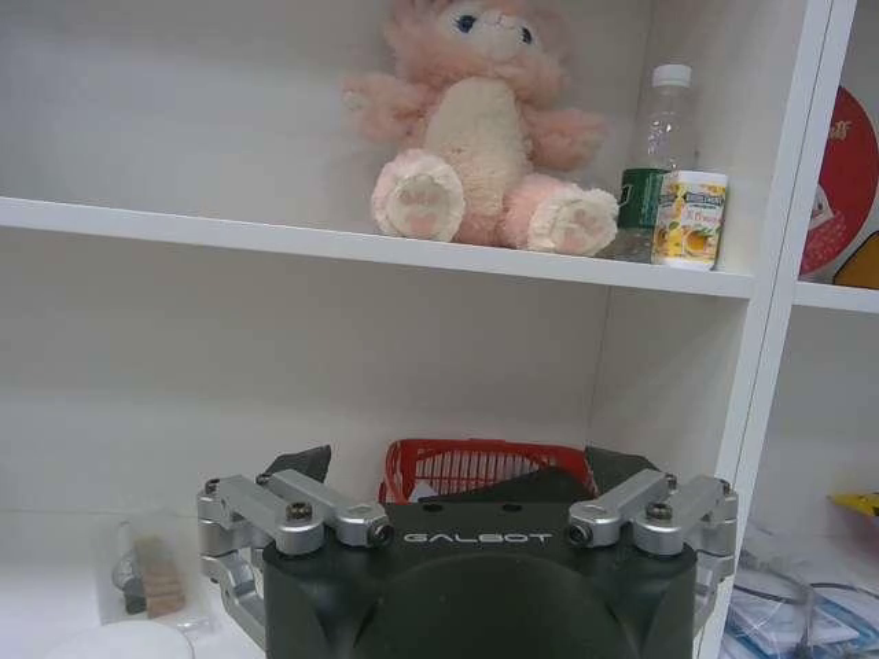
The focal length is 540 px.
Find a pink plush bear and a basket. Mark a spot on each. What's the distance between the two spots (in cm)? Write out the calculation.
Pink plush bear: pixel (464, 113), depth ≈ 48.1 cm
Basket: pixel (453, 466), depth ≈ 65.1 cm
Gap in the image plane ≈ 35.9 cm
Depth gap = 65.1 - 48.1 = 17.0 cm
Straight-line distance = √(gap in the image plane² + depth gap²) = √(35.9² + 17.0²) = 39.7 cm
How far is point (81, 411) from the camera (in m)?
0.597
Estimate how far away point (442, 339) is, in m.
0.635
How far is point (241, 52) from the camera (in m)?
0.555
